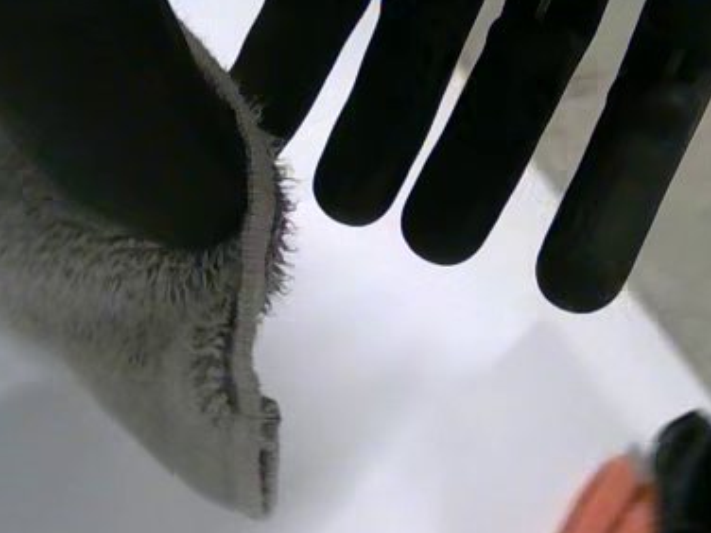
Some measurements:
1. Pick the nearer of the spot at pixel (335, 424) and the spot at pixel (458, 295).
The spot at pixel (335, 424).
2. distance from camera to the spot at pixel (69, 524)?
Roughly 0.187 m.
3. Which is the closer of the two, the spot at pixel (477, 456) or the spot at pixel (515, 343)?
The spot at pixel (477, 456).
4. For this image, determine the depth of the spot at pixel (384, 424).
Roughly 0.296 m.
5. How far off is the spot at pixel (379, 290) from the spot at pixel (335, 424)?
Roughly 0.084 m.
